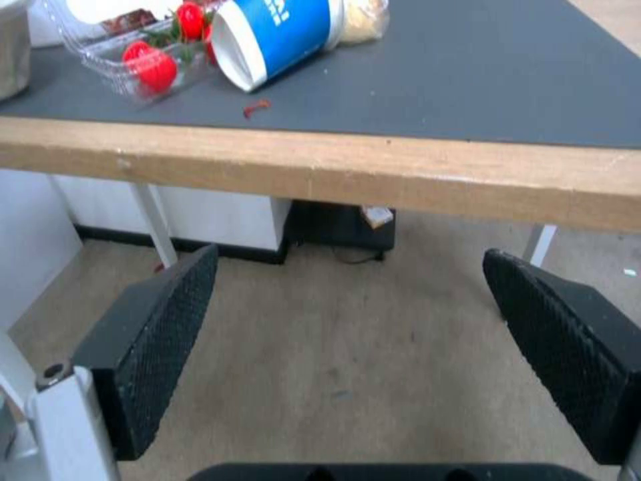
camera-to-surface at 156,121 distance:
27.3 cm
the surface at 31,185 to the surface at 156,121 dist:
123.3 cm
farther from lens, the surface at 451,441 or the surface at 27,297:
the surface at 27,297
